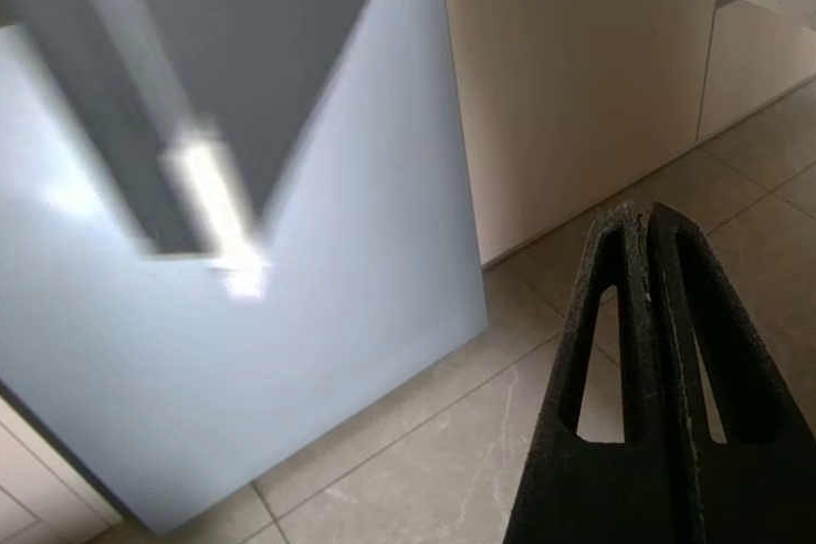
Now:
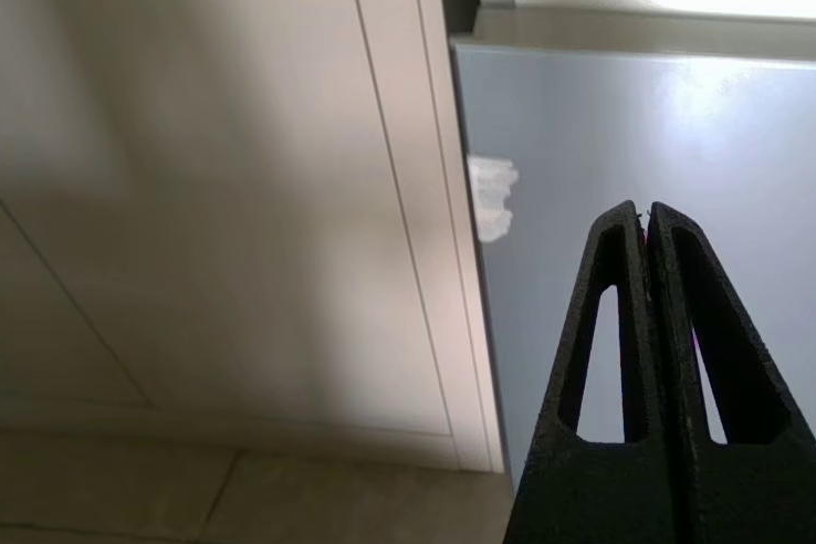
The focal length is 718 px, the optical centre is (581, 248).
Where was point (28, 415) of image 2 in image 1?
out of view
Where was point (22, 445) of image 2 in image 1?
out of view
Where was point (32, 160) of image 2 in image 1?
out of view
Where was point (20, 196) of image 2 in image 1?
out of view
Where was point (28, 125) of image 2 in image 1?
out of view
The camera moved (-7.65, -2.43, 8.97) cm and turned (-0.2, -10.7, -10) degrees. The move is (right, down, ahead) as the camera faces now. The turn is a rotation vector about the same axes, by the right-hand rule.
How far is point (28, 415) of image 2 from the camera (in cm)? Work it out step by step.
Same point in image 1: out of view, so can't triangulate
Depth: about 111.3 cm
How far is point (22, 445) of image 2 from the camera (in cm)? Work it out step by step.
Same point in image 1: out of view, so can't triangulate
Depth: about 112.4 cm
